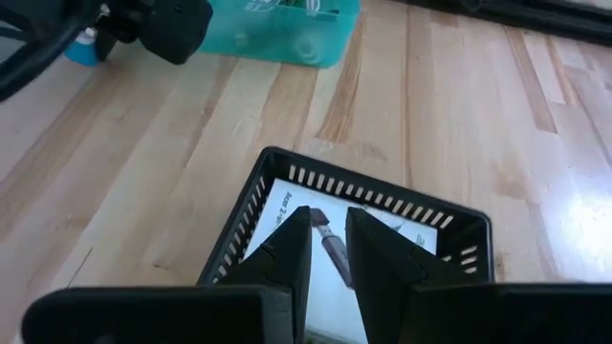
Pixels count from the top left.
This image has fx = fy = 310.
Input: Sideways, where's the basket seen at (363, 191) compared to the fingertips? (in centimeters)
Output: right by 2.9
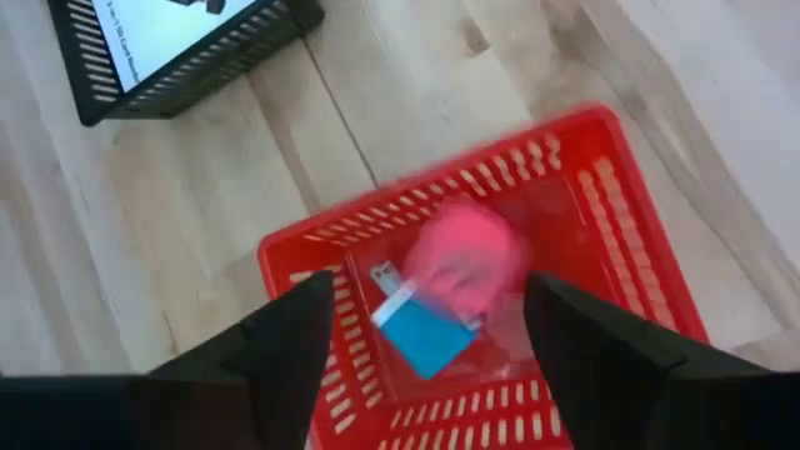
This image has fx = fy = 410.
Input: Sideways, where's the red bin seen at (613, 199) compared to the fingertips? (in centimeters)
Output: right by 7.1
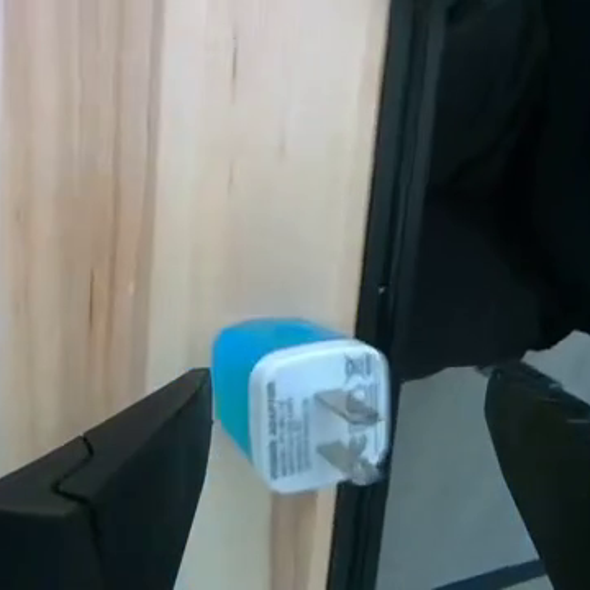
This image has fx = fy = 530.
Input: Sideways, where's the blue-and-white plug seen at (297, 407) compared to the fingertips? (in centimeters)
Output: left by 1.2
